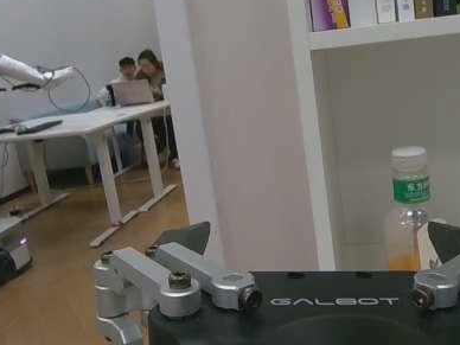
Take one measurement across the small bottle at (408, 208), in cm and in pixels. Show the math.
True span ≈ 3.6 cm
Edges: (394, 207), (427, 210)
Apparent span = √((427 - 394)² + (210 - 207)²) = 33 px
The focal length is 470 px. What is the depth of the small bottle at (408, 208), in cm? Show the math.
Depth = focal length · true span / apparent span = 470 · 3.6 / 33 = 51.3 cm
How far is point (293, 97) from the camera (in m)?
0.749
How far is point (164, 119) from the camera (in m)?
4.537
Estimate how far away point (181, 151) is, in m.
0.783
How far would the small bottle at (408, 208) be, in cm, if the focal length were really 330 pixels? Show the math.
Depth = focal length · true span / apparent span = 330 · 3.6 / 33 = 36.0 cm
